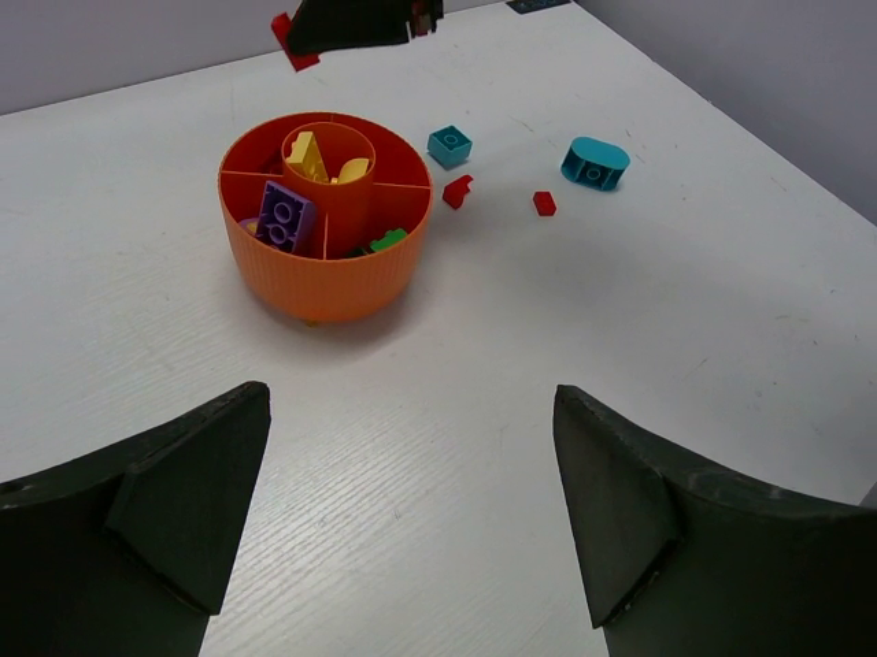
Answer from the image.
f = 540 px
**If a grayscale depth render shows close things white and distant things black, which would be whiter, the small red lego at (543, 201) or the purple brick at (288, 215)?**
the purple brick

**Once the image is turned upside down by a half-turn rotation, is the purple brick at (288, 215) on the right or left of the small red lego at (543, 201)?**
right

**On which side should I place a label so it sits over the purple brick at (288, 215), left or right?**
left

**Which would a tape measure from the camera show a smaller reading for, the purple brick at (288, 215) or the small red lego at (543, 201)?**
the purple brick

